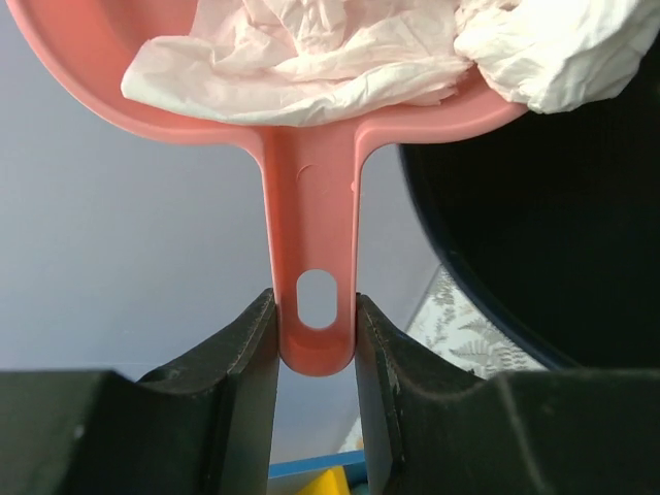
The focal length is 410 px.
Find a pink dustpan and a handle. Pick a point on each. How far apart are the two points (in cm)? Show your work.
Pink dustpan: pixel (86, 40), depth: about 10.2 cm
Handle: pixel (310, 167), depth: about 11.0 cm
Difference in the image plane: about 6.5 cm
Depth difference = 11.0 - 10.2 = 0.8 cm
Total distance = sqrt(difference in the image plane^2 + depth difference^2) = sqrt(6.5^2 + 0.8^2) = 6.5 cm
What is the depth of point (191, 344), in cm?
45.2
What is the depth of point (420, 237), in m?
0.47
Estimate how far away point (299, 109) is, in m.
0.10
